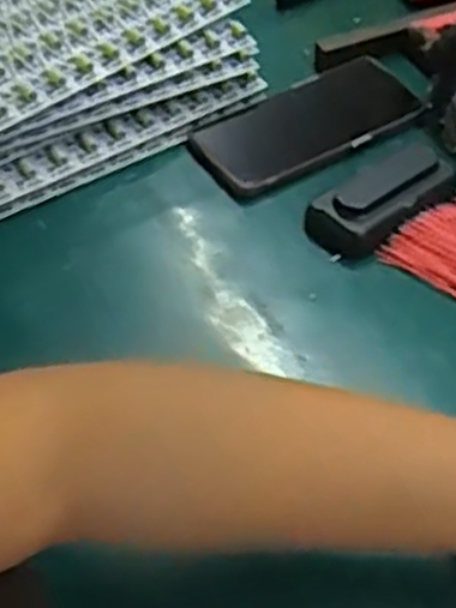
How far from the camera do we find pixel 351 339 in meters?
0.515

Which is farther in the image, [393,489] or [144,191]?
[144,191]

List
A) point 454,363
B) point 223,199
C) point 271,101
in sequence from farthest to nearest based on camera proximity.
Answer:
point 271,101 > point 223,199 > point 454,363

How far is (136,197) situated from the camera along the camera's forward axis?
1.955 feet

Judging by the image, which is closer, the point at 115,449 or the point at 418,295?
the point at 115,449

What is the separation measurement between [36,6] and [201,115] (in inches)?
5.49

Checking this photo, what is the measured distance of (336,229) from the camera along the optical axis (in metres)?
0.550

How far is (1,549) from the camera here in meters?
0.331

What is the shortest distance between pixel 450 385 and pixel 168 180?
0.239 m

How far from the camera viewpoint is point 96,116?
1.982 feet

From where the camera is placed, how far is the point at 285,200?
0.594 meters

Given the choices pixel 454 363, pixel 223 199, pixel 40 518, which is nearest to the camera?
pixel 40 518

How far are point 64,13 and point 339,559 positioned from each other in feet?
1.376

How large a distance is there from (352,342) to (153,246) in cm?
14.0

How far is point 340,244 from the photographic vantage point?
1.811ft

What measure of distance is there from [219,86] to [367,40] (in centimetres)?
12.7

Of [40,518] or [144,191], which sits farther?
[144,191]

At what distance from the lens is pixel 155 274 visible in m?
0.546

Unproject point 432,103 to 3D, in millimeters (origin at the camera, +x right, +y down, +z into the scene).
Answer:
(149, -147, 642)

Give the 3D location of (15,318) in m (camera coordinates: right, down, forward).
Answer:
(-0.125, 0.009, 0.537)

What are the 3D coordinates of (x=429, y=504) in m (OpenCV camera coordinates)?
(0.084, 0.084, 0.367)

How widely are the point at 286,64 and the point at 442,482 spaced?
40.6cm

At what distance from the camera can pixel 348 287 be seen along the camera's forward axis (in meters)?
0.542
